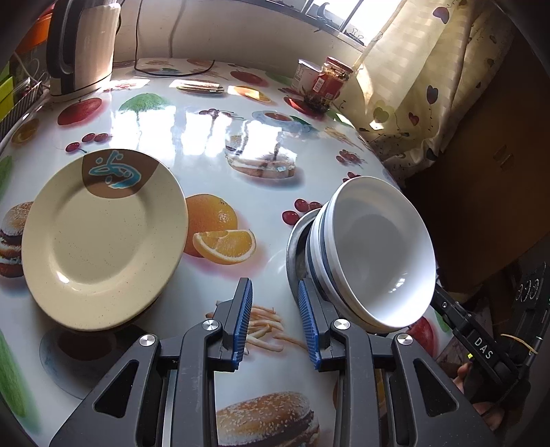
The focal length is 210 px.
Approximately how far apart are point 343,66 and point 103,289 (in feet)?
1.658

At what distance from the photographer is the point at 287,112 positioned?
0.359m

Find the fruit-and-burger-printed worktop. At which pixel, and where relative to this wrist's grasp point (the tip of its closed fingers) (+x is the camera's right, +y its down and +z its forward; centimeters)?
[213, 138], offset (-7.5, -15.2, 11.1)

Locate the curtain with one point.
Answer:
[413,89]

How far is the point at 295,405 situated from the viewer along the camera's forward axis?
12.5 centimetres

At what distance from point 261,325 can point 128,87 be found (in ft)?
1.380

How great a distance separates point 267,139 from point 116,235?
9.22 inches

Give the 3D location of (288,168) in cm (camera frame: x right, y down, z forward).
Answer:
(2.0, -8.1, 26.4)

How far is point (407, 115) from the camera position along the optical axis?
53.7 centimetres

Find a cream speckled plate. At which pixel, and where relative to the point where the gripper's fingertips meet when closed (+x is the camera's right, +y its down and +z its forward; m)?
[103, 237], offset (-0.121, -0.030, -0.015)

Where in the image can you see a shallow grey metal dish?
(296, 241)

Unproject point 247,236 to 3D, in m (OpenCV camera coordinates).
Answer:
(-0.023, 0.005, 0.190)

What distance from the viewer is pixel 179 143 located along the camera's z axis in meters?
0.216

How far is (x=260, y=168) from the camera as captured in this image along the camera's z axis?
243mm

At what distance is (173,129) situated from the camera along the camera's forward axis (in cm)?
22.4

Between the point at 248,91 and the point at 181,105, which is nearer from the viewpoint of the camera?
the point at 181,105

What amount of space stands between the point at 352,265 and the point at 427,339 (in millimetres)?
206

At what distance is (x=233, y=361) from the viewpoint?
6.5 centimetres

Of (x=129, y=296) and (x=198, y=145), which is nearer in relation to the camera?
(x=129, y=296)

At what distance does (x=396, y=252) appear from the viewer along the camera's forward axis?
0.153 meters
